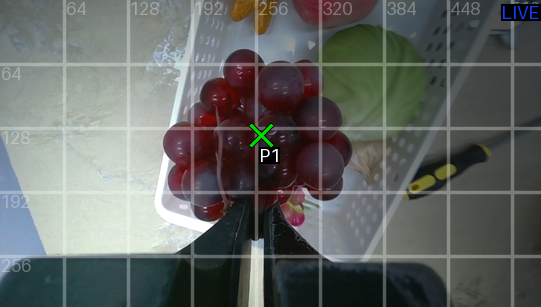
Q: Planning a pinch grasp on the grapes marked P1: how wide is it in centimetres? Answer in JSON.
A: {"result_cm": 2}
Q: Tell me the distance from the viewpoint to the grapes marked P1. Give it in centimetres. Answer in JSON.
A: {"result_cm": 11}
